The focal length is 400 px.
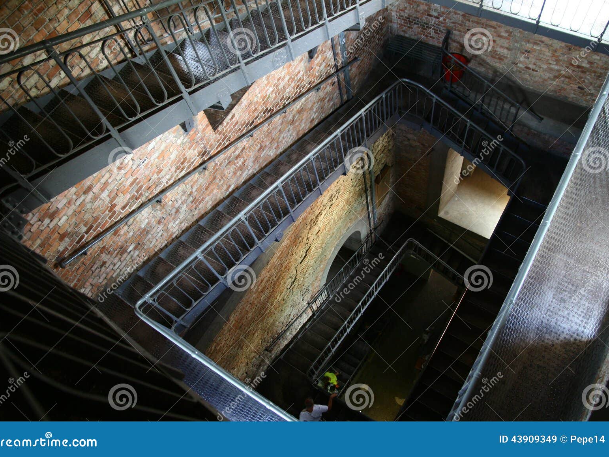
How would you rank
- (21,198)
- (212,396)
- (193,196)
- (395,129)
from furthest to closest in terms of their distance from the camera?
(395,129) → (193,196) → (212,396) → (21,198)

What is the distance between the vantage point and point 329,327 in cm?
1008

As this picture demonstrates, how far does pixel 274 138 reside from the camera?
7.39 m

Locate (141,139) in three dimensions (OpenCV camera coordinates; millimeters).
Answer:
(-1690, -923, 4152)

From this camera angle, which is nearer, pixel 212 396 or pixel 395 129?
pixel 212 396

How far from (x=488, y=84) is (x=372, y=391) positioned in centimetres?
811

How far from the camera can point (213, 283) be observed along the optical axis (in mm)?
5730

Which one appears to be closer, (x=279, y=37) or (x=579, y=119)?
(x=279, y=37)

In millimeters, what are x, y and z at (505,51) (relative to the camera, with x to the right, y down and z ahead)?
(3660, -3230, 7343)

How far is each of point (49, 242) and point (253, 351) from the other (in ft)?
16.1

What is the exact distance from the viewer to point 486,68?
7.83 meters

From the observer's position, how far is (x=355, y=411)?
8.85m

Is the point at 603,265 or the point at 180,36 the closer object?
the point at 603,265

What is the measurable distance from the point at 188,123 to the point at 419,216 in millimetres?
8716

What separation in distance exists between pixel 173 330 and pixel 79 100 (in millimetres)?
3083

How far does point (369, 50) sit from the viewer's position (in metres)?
8.70

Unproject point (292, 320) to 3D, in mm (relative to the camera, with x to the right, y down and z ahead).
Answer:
(-289, 2249, 9763)

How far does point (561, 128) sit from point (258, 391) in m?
8.13

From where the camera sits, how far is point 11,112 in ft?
13.9

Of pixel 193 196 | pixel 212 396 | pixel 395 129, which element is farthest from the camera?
pixel 395 129

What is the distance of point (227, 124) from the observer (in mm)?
6247

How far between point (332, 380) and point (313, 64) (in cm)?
692

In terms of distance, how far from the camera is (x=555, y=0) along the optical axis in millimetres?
6004
